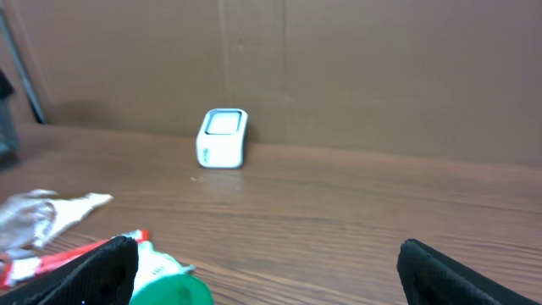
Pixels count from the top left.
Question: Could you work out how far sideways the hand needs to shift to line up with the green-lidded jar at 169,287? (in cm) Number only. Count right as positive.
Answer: -7.5

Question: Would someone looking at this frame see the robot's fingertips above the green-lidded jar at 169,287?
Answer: yes

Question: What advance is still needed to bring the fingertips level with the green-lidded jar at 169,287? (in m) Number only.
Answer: 0.072

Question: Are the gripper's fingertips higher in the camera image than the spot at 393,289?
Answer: yes

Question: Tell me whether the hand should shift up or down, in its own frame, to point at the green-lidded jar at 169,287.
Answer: down

